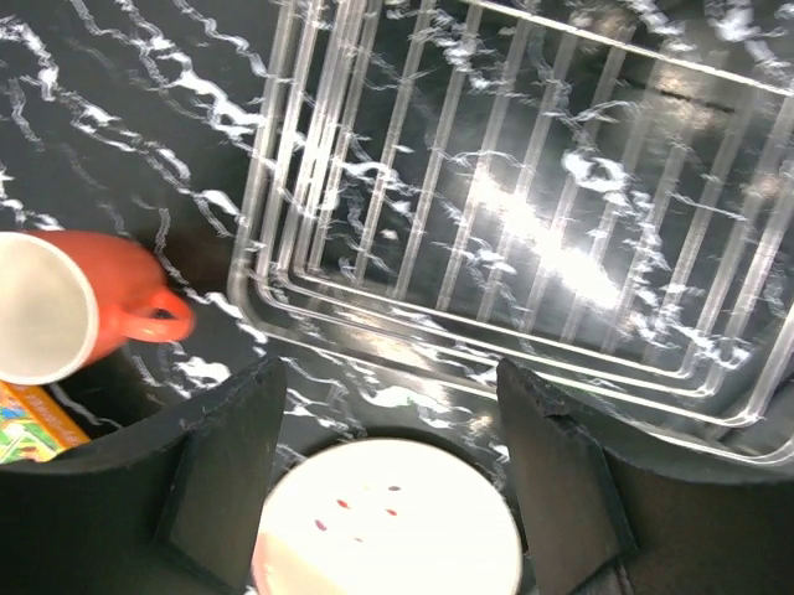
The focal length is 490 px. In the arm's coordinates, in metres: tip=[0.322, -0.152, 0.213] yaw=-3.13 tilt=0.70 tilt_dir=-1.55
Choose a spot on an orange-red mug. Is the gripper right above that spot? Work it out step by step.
Orange-red mug: at (78, 275)
Where the gripper would land: (397, 282)
Gap right in the picture ≈ -0.164 m
Gap up in the picture ≈ 0.015 m
Picture right, in the arm's axes = (cos(yaw), sin(yaw)) = (cos(-3.13), sin(-3.13)) = (-1.000, -0.012)
Picture up, in the arm's axes = (-sin(yaw), cos(yaw)) = (0.012, -1.000)
Move = gap right × picture right + gap up × picture up = -0.164 × (-1.000, -0.012) + 0.015 × (0.012, -1.000) = (0.164, -0.013) m
New position = tip + move = (0.322, -0.152) + (0.164, -0.013) = (0.486, -0.165) m
Length of the move = √(0.164² + (-0.013)²) = 0.165 m
Lined up (within 0.02 m)? 0.165 ≥ 0.02, so no
